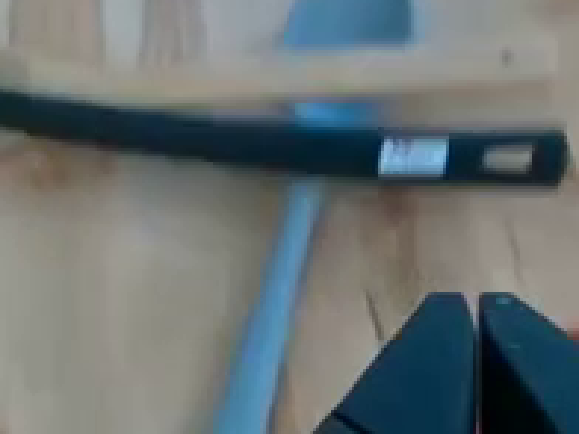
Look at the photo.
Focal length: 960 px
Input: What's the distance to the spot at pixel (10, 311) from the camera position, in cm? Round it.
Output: 37
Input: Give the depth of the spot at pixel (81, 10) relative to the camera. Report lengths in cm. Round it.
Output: 44
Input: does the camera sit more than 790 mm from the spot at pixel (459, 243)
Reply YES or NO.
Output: NO
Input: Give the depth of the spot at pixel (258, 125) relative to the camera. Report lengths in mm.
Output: 362
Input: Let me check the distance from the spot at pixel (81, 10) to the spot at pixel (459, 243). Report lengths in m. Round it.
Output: 0.20
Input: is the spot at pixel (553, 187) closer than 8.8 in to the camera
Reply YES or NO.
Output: NO
